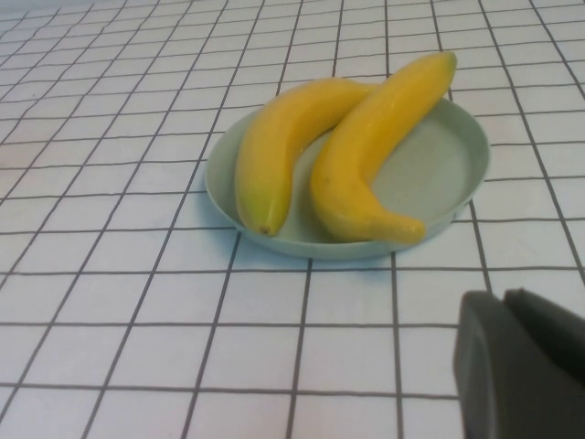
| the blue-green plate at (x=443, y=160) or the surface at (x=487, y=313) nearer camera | The surface at (x=487, y=313) |
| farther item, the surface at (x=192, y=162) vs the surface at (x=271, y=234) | The surface at (x=192, y=162) |
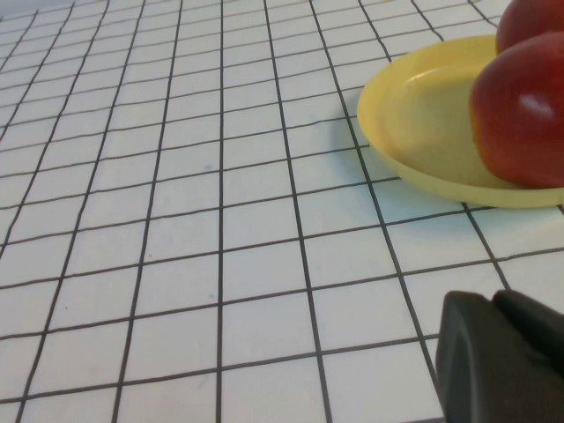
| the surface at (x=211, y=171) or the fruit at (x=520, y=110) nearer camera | The fruit at (x=520, y=110) |
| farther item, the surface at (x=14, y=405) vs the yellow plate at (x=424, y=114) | The yellow plate at (x=424, y=114) |
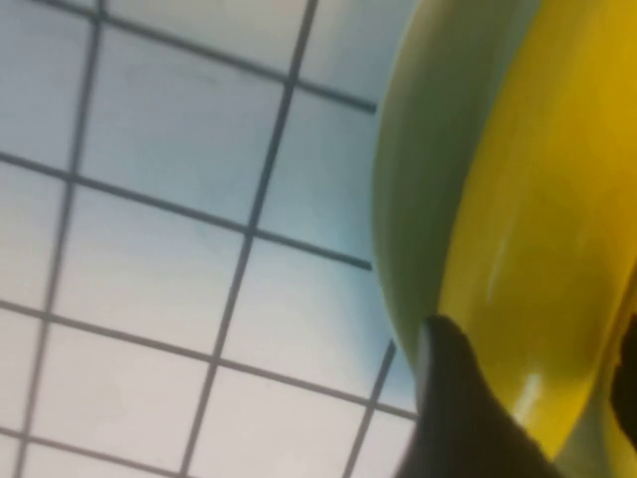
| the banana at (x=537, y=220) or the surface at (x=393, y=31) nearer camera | The banana at (x=537, y=220) |
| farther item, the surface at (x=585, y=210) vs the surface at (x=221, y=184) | The surface at (x=221, y=184) |
